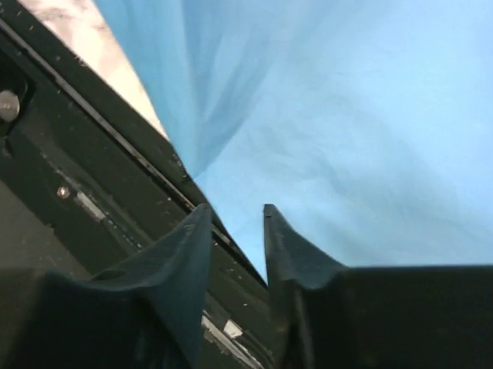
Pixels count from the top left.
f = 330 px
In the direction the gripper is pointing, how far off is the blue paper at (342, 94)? 10.5 cm
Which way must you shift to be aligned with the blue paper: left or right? Right
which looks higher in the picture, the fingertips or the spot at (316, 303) The fingertips
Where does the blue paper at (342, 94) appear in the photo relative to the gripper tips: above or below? Above
